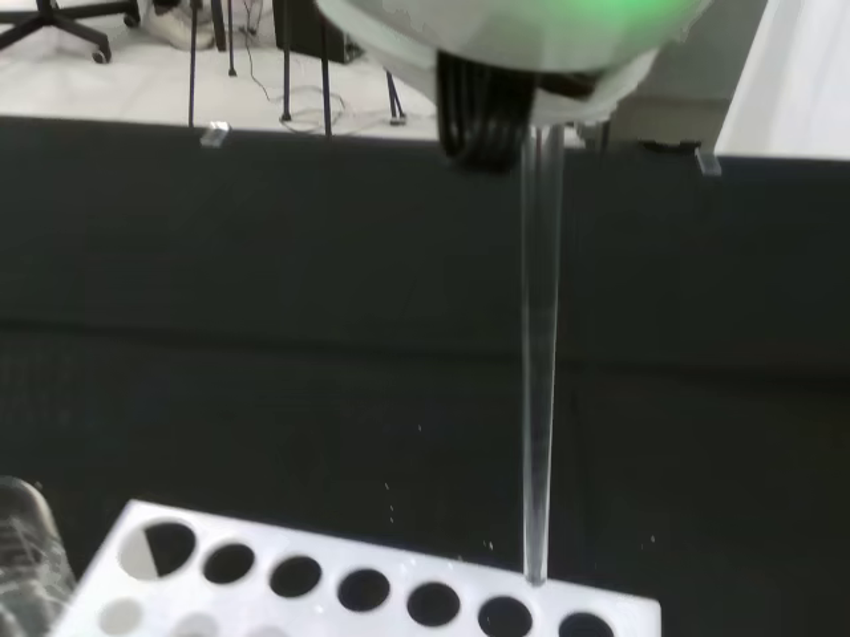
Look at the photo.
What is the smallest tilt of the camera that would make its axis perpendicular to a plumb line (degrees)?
39
